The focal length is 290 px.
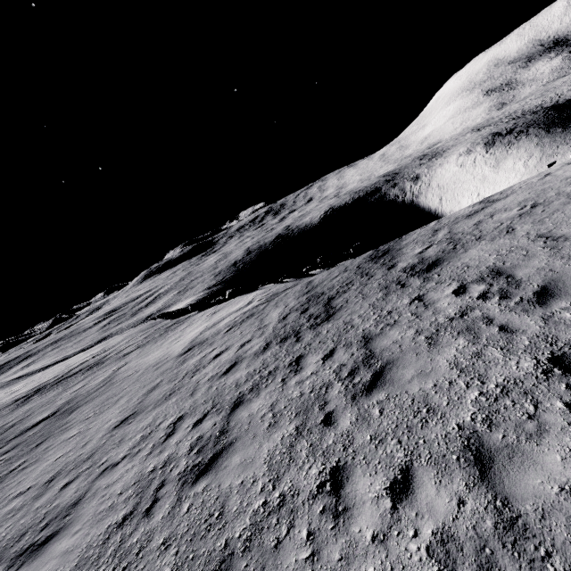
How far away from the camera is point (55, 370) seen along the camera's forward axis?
27.1 m

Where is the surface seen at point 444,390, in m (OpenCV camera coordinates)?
(2.92, 1.92, 5.24)

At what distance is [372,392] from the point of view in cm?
604

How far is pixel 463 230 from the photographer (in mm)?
12039

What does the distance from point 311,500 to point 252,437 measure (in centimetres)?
228

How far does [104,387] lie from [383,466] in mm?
15788

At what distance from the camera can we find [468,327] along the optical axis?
6.46 meters

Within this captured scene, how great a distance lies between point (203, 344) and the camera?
1436 centimetres

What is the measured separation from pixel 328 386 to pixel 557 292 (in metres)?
5.40

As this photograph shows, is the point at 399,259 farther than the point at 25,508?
Yes

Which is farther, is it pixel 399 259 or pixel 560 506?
pixel 399 259

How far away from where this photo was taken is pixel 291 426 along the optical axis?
6.20m

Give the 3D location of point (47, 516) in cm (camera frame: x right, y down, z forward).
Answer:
(-599, 581, 720)

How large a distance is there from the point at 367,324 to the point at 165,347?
1329cm

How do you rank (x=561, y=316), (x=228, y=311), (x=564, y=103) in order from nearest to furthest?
(x=561, y=316) → (x=228, y=311) → (x=564, y=103)

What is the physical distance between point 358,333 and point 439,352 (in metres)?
2.58

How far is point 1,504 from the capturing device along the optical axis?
340 inches

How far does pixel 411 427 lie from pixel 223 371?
7.11m

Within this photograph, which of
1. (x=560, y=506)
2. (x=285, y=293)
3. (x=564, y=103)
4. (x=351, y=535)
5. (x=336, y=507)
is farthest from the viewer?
(x=564, y=103)

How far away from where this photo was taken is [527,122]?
70.8 metres

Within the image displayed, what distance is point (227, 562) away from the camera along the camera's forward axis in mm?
4246

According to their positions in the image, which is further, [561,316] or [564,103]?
[564,103]

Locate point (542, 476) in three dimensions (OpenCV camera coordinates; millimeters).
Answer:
(3113, 2323, 3465)
